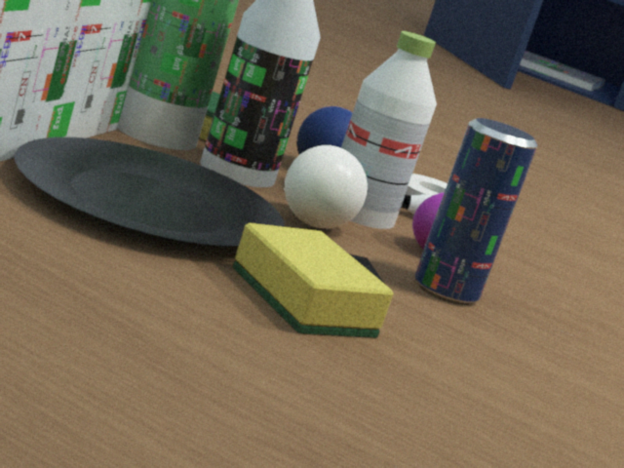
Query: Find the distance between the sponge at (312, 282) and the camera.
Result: 30.4 inches.
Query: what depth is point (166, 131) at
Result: 42.6 inches.
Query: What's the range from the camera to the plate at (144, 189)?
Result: 37.2 inches.
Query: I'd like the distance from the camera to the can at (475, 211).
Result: 35.5 inches.
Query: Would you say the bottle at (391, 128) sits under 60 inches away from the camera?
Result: Yes.
